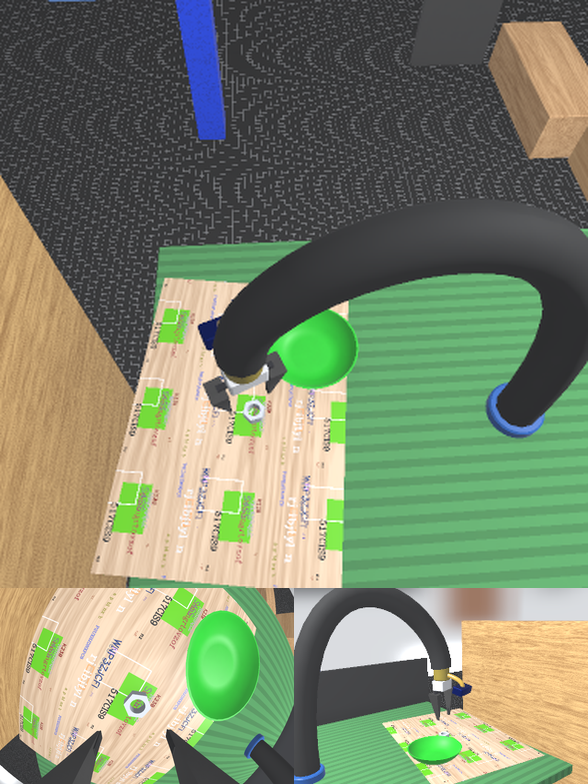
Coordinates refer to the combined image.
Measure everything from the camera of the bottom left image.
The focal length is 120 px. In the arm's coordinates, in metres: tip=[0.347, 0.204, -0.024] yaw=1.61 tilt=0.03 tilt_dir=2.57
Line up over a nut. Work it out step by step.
Nut: pixel (139, 710)
Going straight down, the gripper lands at: (132, 704)
Error right in the image ≈ 0.010 m
Error up in the image ≈ -0.006 m
Image right, in the arm's axes = (cos(yaw), sin(yaw)) = (cos(1.61), sin(1.61)) = (-0.039, 0.999)
Image up, in the arm's axes = (-sin(yaw), cos(yaw)) = (-0.999, -0.039)
Move = error right × image right + error up × image up = 0.010 × (-0.039, 0.999) + (-0.006) × (-0.999, -0.039) = (0.006, 0.010) m
New position = tip + move = (0.347, 0.204) + (0.006, 0.010) = (0.353, 0.214) m
Distance to move = √(0.006² + 0.010²) = 0.012 m
Lined up before moving (within 0.02 m)? 0.012 < 0.02, so yes
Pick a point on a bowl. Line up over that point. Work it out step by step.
Bowl: pixel (221, 665)
Going straight down, the gripper lands at: (132, 704)
Error right in the image ≈ 0.145 m
Error up in the image ≈ 0.057 m
Image right, in the arm's axes = (cos(yaw), sin(yaw)) = (cos(1.61), sin(1.61)) = (-0.039, 0.999)
Image up, in the arm's axes = (-sin(yaw), cos(yaw)) = (-0.999, -0.039)
Move = error right × image right + error up × image up = 0.145 × (-0.039, 0.999) + 0.057 × (-0.999, -0.039) = (-0.063, 0.143) m
New position = tip + move = (0.347, 0.204) + (-0.063, 0.143) = (0.284, 0.347) m
Distance to move = √((-0.063)² + 0.143²) = 0.156 m
Lined up before moving (within 0.02 m)? 0.156 ≥ 0.02, so no
